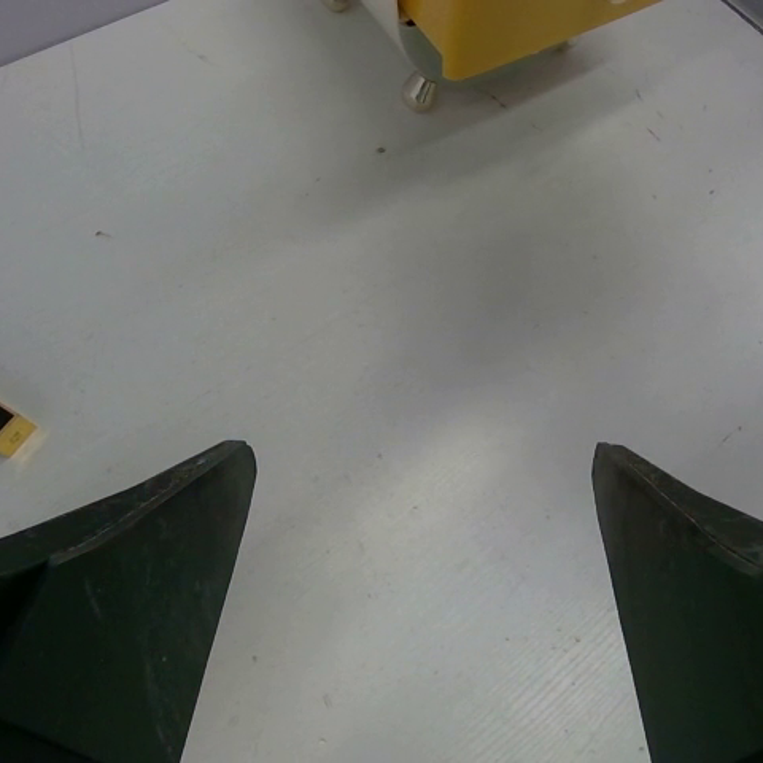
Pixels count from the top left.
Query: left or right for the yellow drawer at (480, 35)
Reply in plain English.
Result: Relative to the gripper, the yellow drawer is on the right.
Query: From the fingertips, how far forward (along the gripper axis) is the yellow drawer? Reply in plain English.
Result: Counting only the direction the gripper points, the yellow drawer is ahead of the jaw tips by 30.7 cm.
